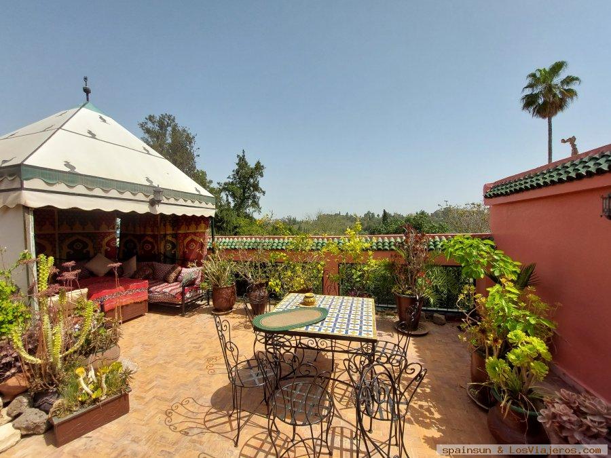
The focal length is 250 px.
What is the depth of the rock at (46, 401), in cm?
286.5
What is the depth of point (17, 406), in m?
2.799
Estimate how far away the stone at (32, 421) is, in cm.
266.2
